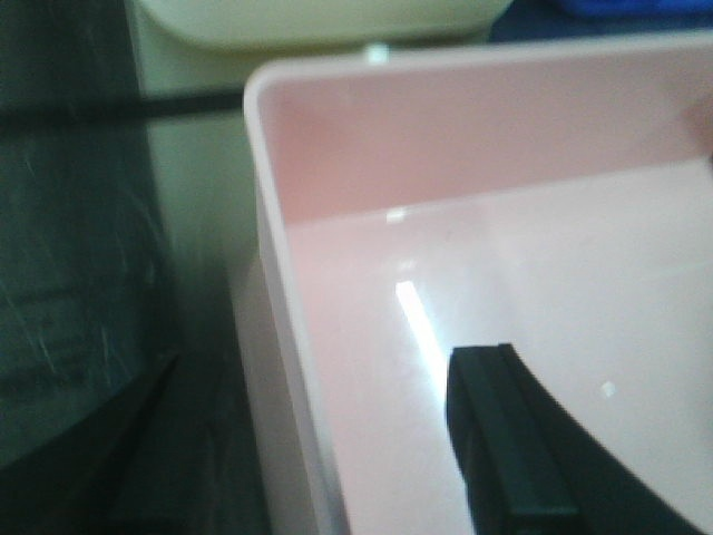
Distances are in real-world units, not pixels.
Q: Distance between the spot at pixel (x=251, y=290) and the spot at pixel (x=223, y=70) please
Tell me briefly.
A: Close to 0.129 m.
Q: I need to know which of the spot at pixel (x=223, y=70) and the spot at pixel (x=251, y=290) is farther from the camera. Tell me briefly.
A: The spot at pixel (x=223, y=70) lies farther out.
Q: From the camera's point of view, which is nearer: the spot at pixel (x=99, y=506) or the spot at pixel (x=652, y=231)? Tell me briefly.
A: Pretty sure it's the spot at pixel (x=99, y=506).
